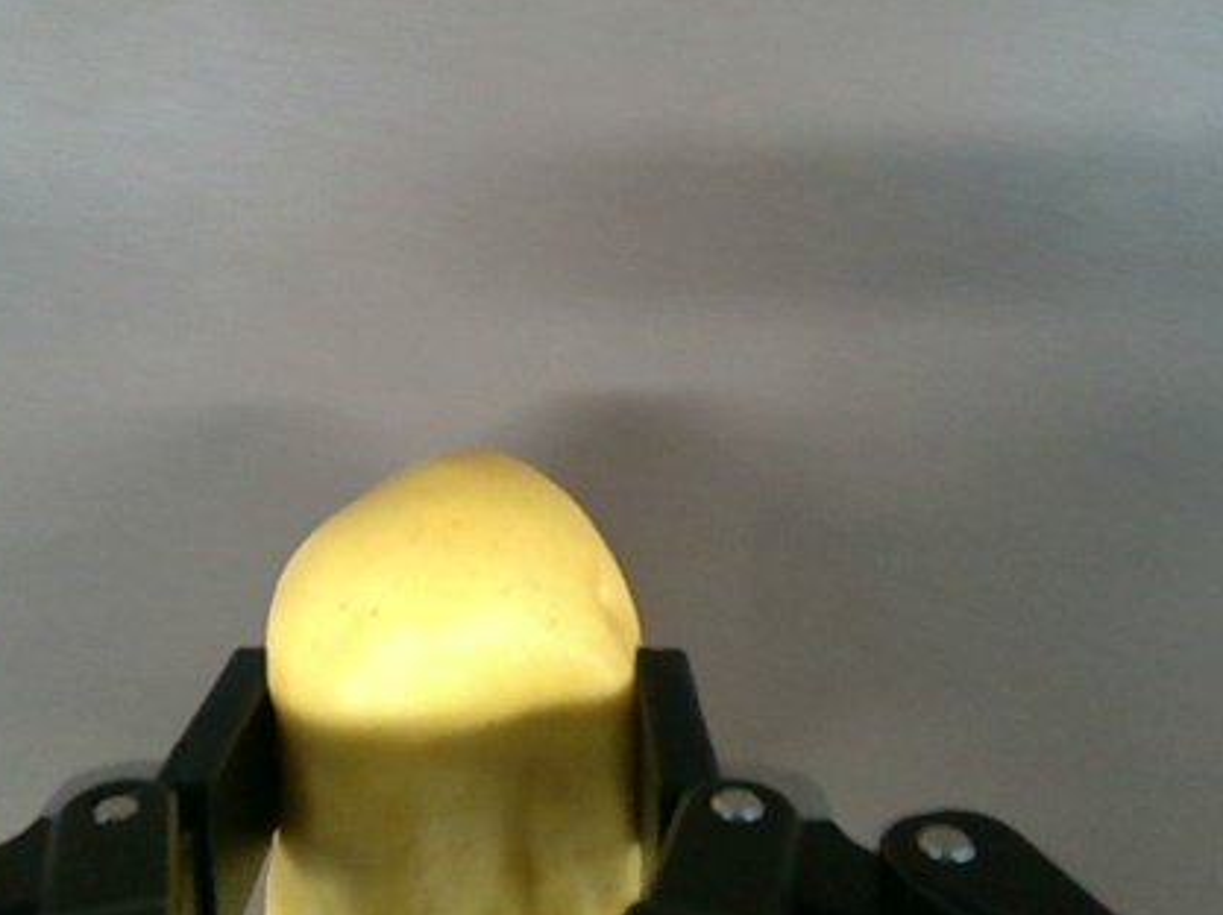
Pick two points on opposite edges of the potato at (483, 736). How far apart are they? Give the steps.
Actual size ~ 4.3 cm
Edges: (283, 736), (632, 736)
Apparent size = 632 - 283 = 349 px
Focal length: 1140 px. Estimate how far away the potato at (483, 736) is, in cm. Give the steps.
Distance from the camera = focal length * actual size / apparent size = 1140 * 4.3 / 349 = 14.0 cm
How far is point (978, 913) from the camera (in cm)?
9.8
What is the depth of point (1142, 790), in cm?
21.9
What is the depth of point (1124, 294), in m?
0.208
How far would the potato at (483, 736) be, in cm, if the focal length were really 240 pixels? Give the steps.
Distance from the camera = focal length * actual size / apparent size = 240 * 4.3 / 349 = 3.0 cm
